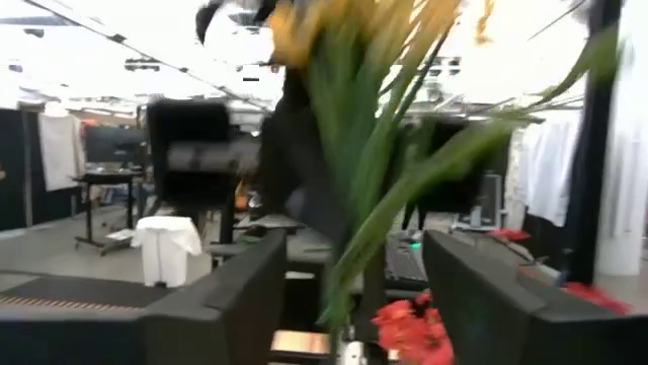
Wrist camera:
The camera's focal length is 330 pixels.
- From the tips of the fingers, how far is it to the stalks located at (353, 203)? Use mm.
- 18 millimetres.
